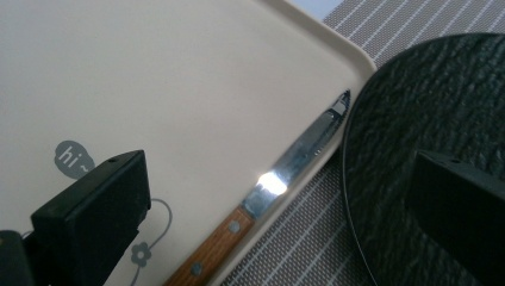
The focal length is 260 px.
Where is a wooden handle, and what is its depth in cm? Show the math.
Location: (214, 247)
Endpoints: (201, 245), (221, 263)
Size in pixels = √((221 − 201)² + (263 − 245)²) = 27 px
True size ≈ 1.4 cm
Distance = focal length × true size ÷ size in pixels = 260 × 1.4 ÷ 27 = 13.5 cm
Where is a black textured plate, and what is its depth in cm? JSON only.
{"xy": [429, 137], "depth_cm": 15.6}
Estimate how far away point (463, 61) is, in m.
0.168
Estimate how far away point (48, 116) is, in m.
0.170
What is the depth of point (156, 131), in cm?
16.7
